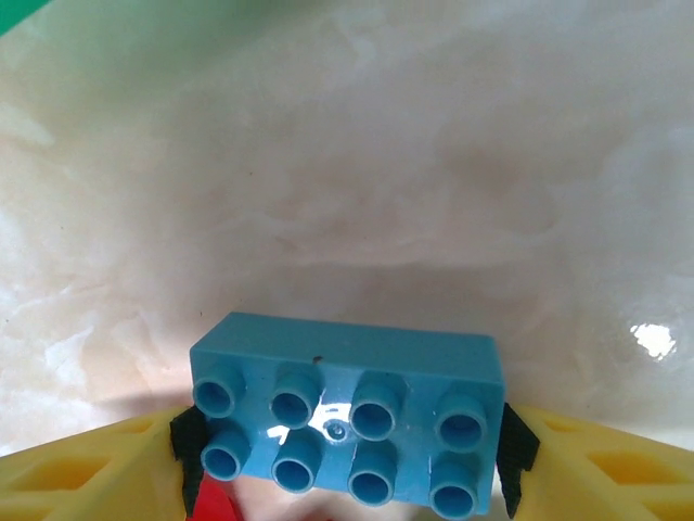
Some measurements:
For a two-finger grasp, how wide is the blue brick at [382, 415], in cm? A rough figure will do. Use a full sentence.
From the image, the width of the blue brick at [382, 415] is estimated at 4 centimeters.
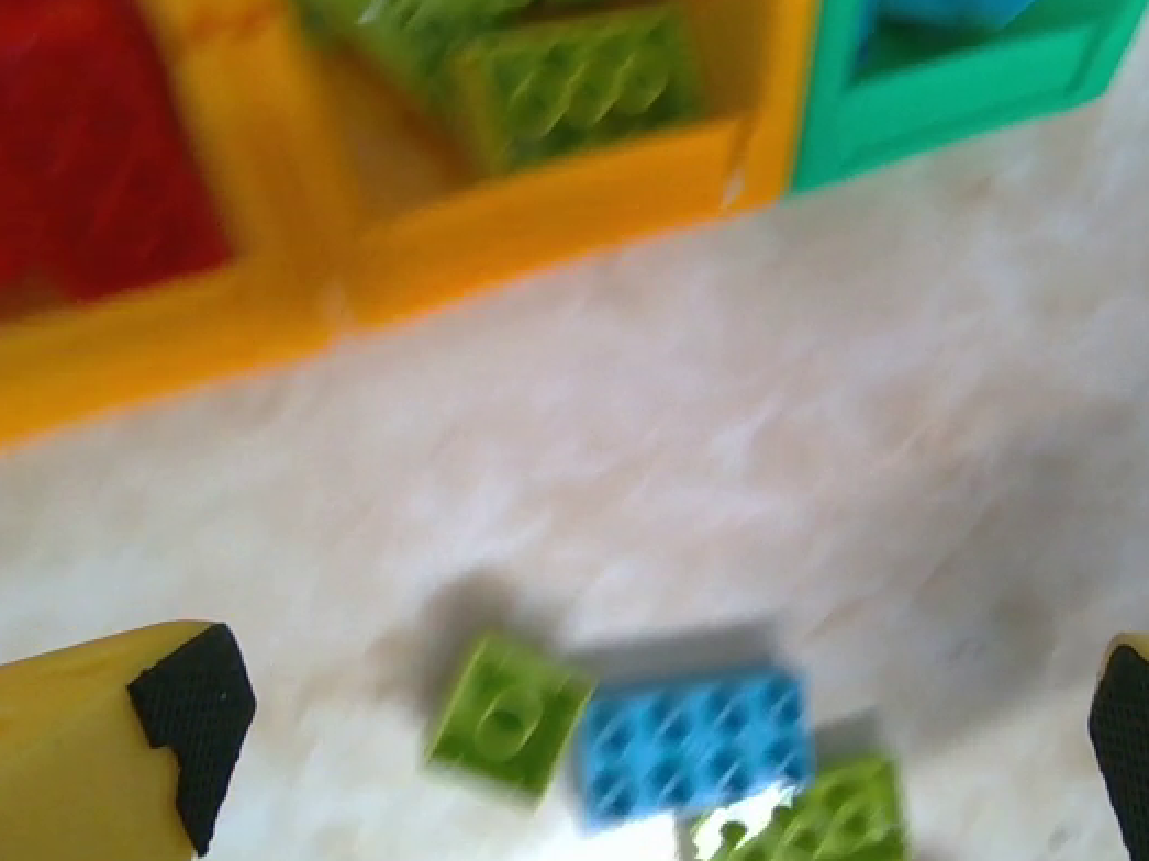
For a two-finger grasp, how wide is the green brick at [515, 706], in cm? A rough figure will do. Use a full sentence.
From the image, the width of the green brick at [515, 706] is estimated at 3 centimeters.
